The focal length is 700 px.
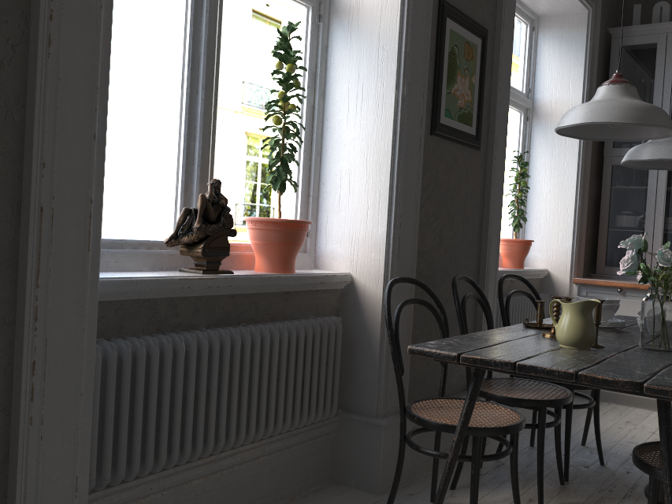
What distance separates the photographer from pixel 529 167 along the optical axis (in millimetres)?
5109

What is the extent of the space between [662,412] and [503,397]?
3.14ft

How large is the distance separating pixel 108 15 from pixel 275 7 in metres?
6.70

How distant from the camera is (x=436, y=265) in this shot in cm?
326

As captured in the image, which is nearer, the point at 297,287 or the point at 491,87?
the point at 297,287

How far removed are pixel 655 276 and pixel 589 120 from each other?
0.66m

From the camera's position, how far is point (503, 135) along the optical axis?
3.72m

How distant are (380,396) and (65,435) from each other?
1.46 metres

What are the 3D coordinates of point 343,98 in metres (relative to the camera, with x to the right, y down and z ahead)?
(0.03, -0.66, 3.02)

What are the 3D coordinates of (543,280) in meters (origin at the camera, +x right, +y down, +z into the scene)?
(1.52, 0.21, 5.03)

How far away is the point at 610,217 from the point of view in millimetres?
5183

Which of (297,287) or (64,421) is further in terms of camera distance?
(297,287)

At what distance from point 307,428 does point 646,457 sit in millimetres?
1294

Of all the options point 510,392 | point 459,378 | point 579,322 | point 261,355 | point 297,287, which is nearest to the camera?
point 579,322

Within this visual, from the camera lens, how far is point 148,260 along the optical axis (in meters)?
2.38

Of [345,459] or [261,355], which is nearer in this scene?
[261,355]

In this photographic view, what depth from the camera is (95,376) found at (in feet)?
6.39

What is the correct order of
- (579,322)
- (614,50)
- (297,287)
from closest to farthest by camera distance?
(579,322)
(297,287)
(614,50)

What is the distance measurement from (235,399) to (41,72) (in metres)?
1.23

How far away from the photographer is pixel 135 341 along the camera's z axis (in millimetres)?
2077

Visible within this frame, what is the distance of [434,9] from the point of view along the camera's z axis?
309 cm

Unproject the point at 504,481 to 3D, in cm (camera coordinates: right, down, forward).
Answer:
(76, 103, 309)

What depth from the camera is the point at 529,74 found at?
5.08 meters
